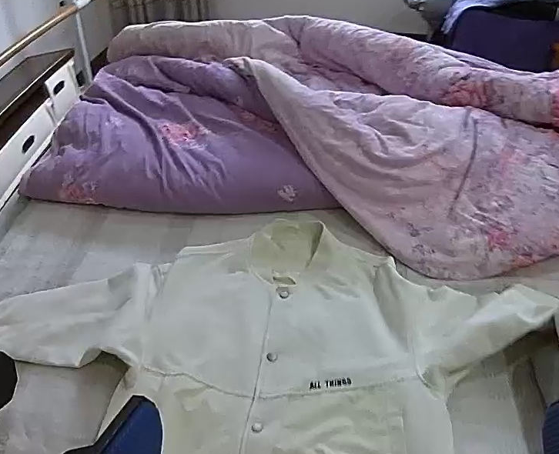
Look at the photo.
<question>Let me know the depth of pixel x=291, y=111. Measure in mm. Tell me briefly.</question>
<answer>The distance from the camera to pixel x=291, y=111 is 1050 mm.</answer>
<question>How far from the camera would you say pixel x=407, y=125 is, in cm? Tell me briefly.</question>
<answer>Pixel x=407, y=125 has a depth from the camera of 101 cm.</answer>
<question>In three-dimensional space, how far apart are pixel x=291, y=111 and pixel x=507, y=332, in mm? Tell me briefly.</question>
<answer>Pixel x=291, y=111 and pixel x=507, y=332 sit about 655 mm from each other.</answer>
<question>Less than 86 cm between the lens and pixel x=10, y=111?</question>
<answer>no</answer>
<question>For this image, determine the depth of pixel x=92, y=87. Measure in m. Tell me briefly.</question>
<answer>The distance from the camera to pixel x=92, y=87 is 1.36 m.</answer>
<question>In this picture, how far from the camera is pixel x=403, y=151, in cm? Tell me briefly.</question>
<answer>Relative to the camera, pixel x=403, y=151 sits at a depth of 96 cm.</answer>
